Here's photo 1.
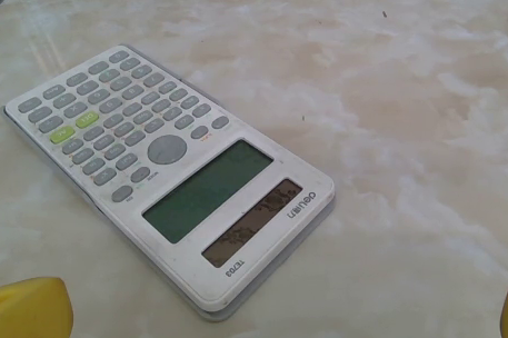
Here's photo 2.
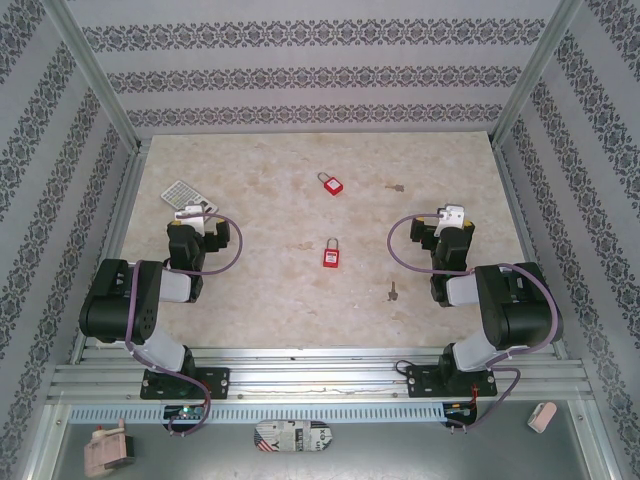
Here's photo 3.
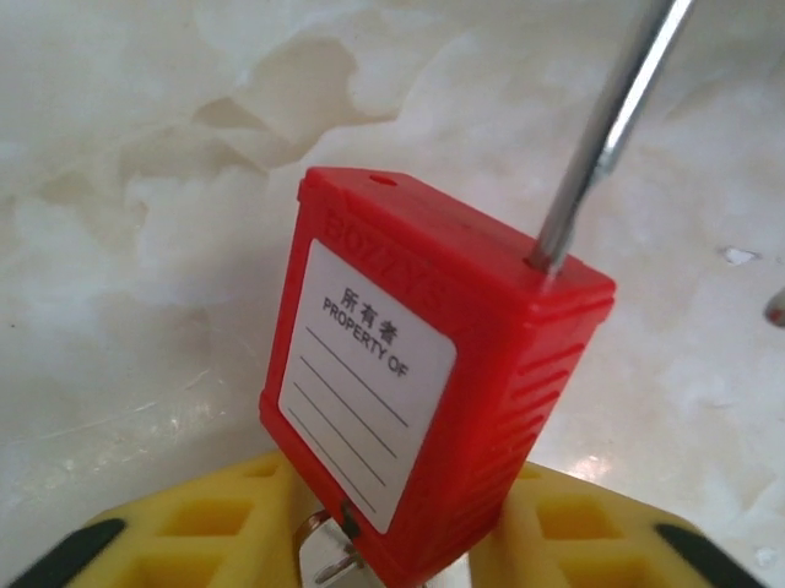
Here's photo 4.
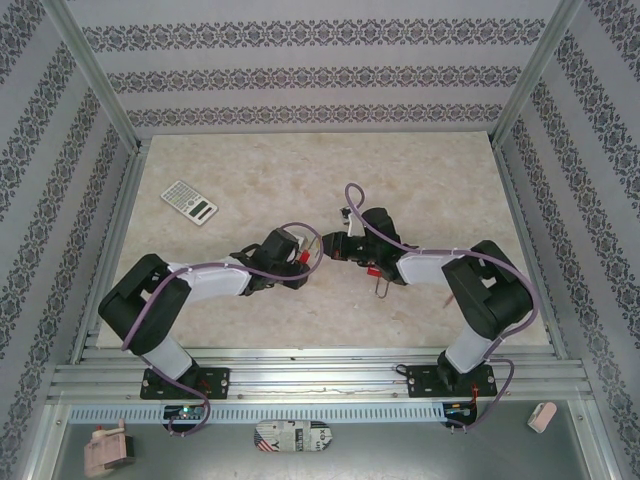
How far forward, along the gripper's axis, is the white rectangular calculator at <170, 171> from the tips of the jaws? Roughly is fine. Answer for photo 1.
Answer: 0.10 m.
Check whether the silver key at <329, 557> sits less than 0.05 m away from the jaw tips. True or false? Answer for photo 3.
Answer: True.
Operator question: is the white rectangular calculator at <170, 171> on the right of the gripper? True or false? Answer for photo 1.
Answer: False.
